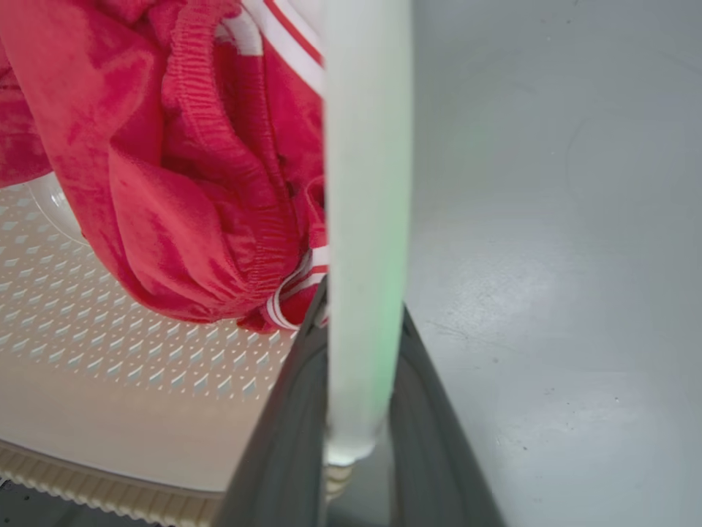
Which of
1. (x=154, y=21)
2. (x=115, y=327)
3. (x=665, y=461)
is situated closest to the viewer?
(x=154, y=21)

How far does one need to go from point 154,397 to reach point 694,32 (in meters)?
0.323

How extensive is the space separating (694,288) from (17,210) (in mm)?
455

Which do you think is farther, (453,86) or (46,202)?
(46,202)

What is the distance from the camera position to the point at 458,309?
0.253 metres

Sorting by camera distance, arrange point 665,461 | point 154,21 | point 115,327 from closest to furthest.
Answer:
point 154,21 < point 115,327 < point 665,461

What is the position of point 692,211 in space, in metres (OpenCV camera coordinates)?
(0.194, -0.029, 0.199)

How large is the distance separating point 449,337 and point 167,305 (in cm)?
18.7

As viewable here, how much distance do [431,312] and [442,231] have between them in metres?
0.061

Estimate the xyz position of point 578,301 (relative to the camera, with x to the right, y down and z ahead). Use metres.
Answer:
(0.147, 0.024, 0.233)

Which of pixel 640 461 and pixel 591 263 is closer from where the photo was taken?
pixel 591 263

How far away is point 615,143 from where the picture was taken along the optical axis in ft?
0.630

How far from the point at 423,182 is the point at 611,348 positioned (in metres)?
0.173

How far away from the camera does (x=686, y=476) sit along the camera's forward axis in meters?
0.281

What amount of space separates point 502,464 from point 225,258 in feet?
0.974

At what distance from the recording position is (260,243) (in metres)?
0.173

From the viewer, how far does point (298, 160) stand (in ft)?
0.630

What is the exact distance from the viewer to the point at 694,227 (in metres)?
0.202

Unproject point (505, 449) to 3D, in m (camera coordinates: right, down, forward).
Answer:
(0.130, 0.156, 0.302)

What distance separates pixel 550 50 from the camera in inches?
7.02

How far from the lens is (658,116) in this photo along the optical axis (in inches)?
7.20

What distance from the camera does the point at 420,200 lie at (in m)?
0.225
